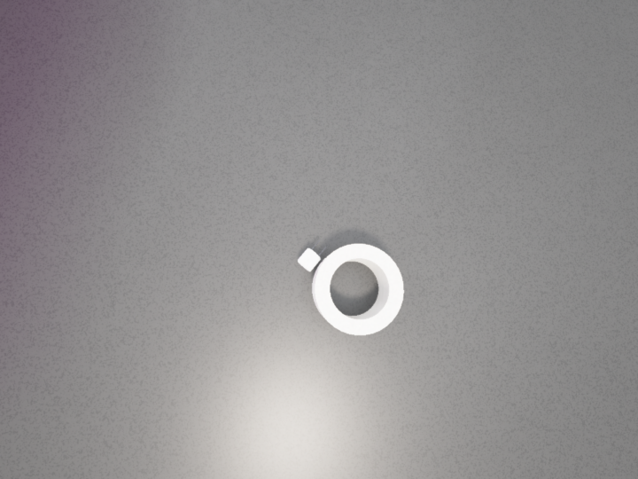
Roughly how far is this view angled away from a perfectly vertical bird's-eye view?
Approx. 10°
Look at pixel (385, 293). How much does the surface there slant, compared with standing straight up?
Approx. 1°
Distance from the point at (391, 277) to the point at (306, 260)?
Approx. 111 millimetres
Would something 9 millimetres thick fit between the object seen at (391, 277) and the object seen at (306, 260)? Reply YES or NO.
NO
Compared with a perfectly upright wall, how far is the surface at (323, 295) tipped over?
Approx. 90°
